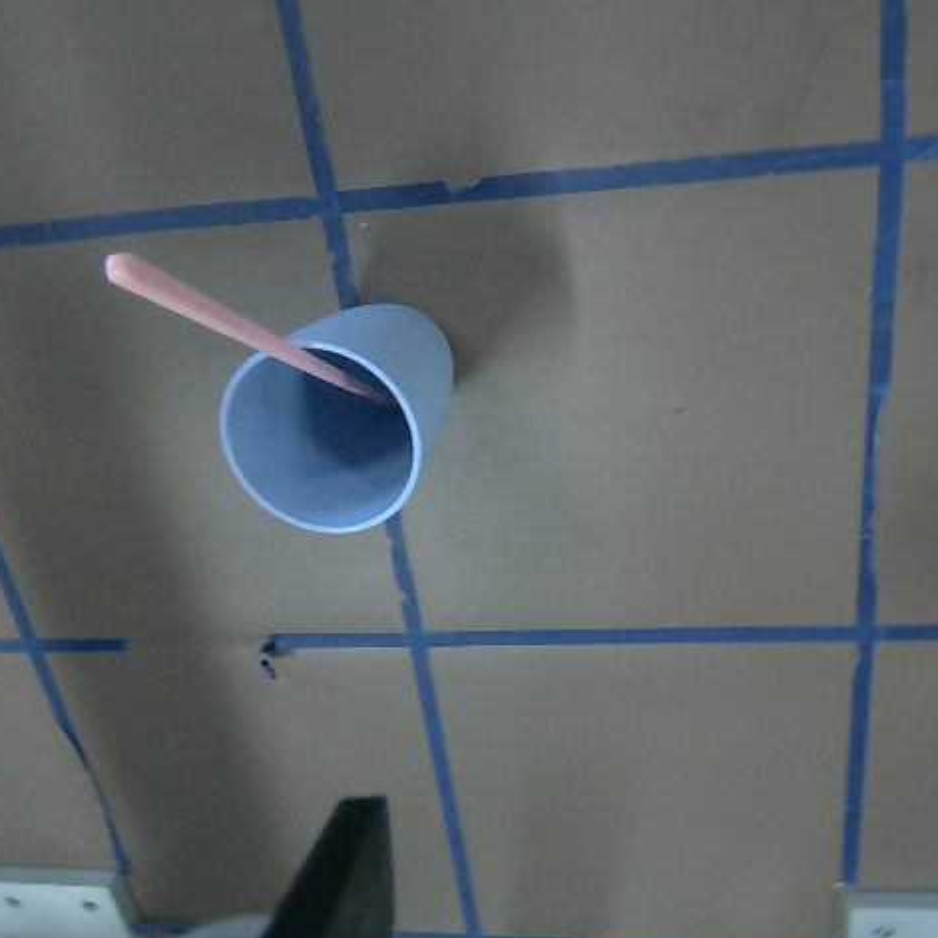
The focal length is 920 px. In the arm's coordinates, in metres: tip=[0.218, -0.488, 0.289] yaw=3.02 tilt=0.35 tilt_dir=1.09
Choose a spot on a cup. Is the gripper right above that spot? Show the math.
Cup: pixel (329, 459)
Going straight down, the gripper lands at: (702, 348)
Offset right in the image ≈ -0.161 m
Offset up in the image ≈ -0.037 m
Image right, in the arm's axes = (cos(yaw), sin(yaw)) = (cos(3.02), sin(3.02)) = (-0.993, 0.121)
Image up, in the arm's axes = (-sin(yaw), cos(yaw)) = (-0.121, -0.993)
Move = offset right · image right + offset up · image up = -0.161 · (-0.993, 0.121) + (-0.037) · (-0.121, -0.993) = (0.164, 0.017) m
New position = tip + move = (0.218, -0.488) + (0.164, 0.017) = (0.382, -0.471) m
Distance to move = √(0.164² + 0.017²) = 0.165 m
Lined up (within 0.02 m)? 0.165 ≥ 0.02, so no
